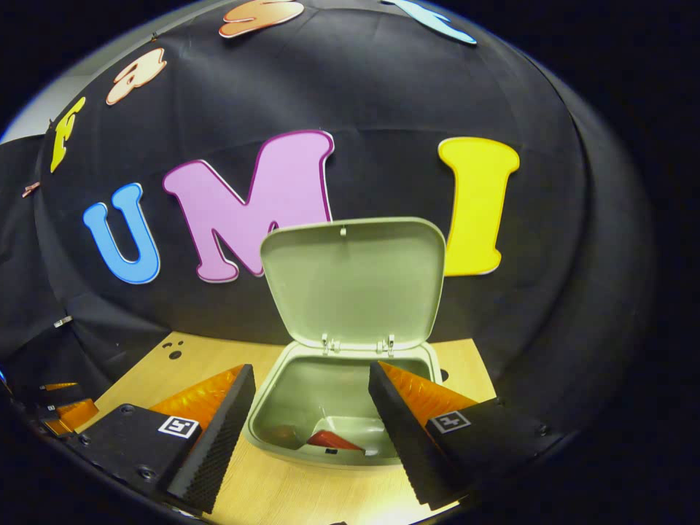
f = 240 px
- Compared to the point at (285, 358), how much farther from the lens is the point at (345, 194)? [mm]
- 85 millimetres
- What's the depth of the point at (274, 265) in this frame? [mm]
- 241 millimetres
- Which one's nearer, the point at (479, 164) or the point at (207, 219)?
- the point at (479, 164)
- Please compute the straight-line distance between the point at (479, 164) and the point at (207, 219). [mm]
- 508 millimetres
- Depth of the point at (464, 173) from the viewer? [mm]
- 325 millimetres
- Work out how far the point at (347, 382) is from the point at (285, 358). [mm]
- 143 millimetres
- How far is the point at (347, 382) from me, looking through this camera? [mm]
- 353 millimetres
